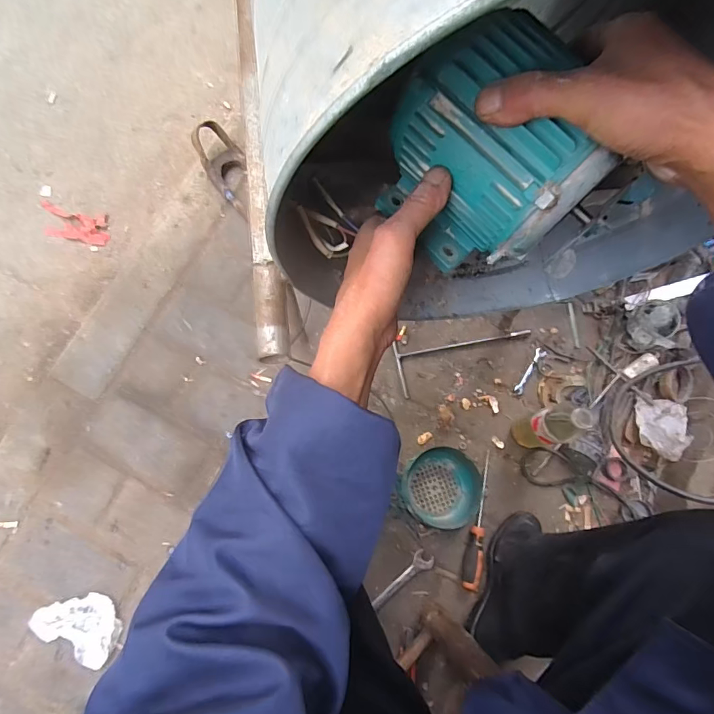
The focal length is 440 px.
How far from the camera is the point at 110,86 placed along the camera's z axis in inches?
50.46

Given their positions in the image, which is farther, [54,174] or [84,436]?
[54,174]

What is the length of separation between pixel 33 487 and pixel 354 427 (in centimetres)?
87.4

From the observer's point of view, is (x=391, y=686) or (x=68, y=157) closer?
(x=391, y=686)

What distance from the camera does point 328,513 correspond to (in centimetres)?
28.5

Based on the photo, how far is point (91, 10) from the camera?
4.485ft

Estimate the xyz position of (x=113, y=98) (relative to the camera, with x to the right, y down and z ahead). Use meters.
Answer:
(-0.700, -0.744, 1.267)

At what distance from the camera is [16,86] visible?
4.122 feet

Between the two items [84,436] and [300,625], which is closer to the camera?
[300,625]

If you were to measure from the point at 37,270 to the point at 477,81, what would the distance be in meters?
1.287

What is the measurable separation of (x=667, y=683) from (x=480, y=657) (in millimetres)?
316

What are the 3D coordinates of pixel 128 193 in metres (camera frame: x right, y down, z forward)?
(-0.618, -0.442, 1.192)

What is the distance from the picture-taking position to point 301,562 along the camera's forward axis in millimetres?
273

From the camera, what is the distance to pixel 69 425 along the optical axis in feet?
2.901

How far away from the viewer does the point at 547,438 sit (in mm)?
767

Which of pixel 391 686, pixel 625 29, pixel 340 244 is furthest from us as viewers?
pixel 391 686

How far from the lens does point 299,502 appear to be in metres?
0.280

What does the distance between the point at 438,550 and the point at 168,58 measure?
156.6 cm

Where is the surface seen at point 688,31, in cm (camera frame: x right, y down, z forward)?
(31.1, -30.5, 41.3)

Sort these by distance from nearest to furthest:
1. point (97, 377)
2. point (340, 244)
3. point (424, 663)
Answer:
1. point (340, 244)
2. point (424, 663)
3. point (97, 377)

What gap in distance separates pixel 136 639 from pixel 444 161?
35.7 cm

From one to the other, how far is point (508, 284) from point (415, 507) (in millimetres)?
484

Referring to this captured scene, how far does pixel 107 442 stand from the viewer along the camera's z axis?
0.865 metres
